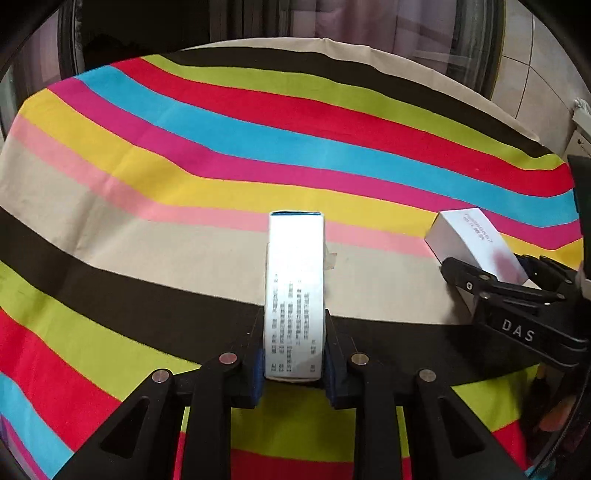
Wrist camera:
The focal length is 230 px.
What's the as-the-crow-flies distance from the narrow white medicine box near (296, 292) to the striped cloth near (259, 148) (inches)?
Answer: 8.2 inches
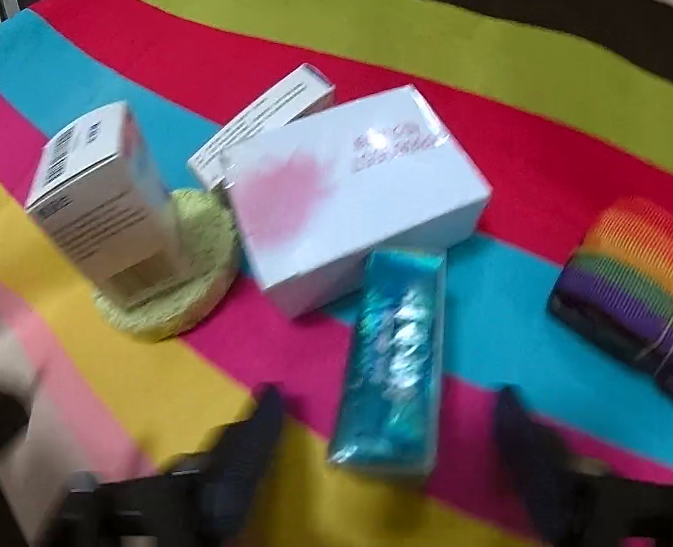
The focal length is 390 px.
What's the as-the-crow-flies distance from the carton near (100, 199) to point (670, 139) (inches)?
Answer: 8.9 inches
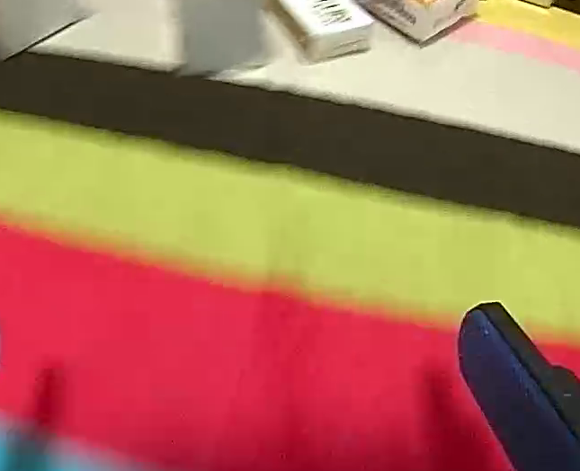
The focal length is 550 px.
What's the as-the-crow-flies distance from the striped cloth near (147, 240) to point (207, 405) (inches)?
Answer: 2.1 inches
